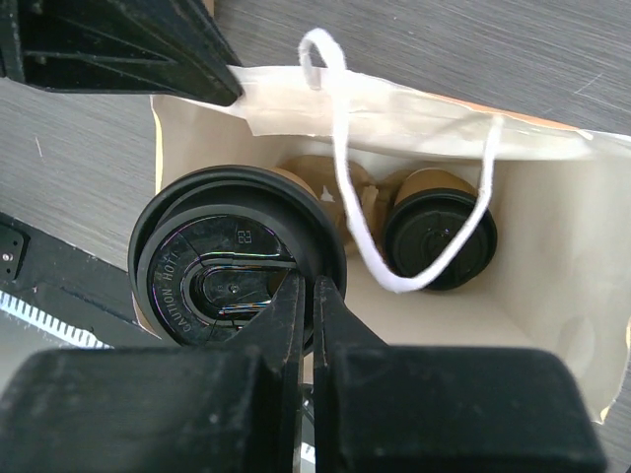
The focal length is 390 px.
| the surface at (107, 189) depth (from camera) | 46.6 cm |
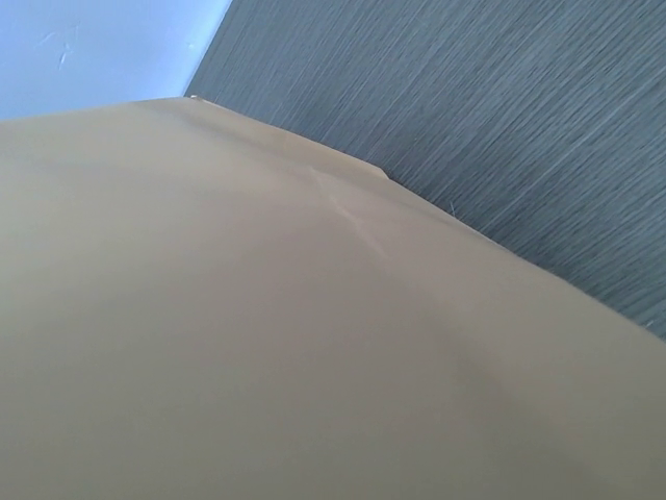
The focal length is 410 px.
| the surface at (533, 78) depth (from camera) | 19.7 cm |
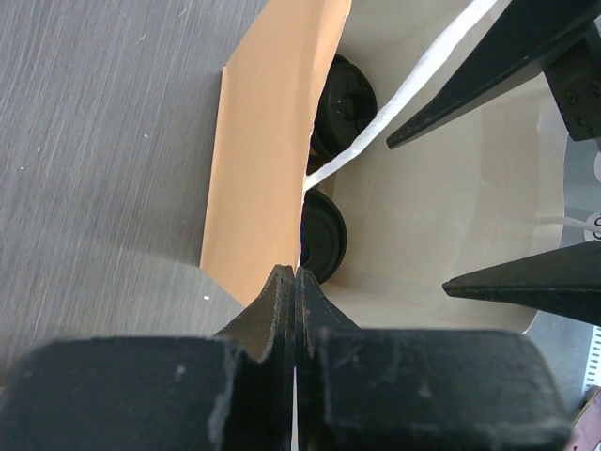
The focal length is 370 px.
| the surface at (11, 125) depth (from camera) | 31.9 cm |
